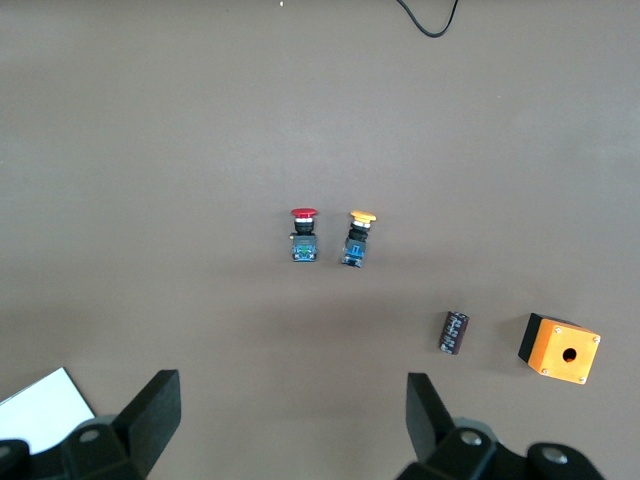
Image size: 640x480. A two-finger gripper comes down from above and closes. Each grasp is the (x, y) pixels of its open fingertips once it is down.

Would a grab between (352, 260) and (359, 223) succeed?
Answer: No

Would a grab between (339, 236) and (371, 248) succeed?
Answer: Yes

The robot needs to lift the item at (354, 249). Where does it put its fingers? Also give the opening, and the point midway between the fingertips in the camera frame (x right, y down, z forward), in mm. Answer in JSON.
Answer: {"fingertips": [[341, 234], [371, 242]], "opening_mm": 48, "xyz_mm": [52, -4, 595]}

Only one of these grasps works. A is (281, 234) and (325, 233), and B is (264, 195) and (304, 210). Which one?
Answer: A

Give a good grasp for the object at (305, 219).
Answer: [[284, 234], [323, 234]]

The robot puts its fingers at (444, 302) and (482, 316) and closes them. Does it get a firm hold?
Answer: No

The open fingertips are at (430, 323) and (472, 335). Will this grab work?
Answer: Yes

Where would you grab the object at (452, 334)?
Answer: [[440, 354], [462, 304]]

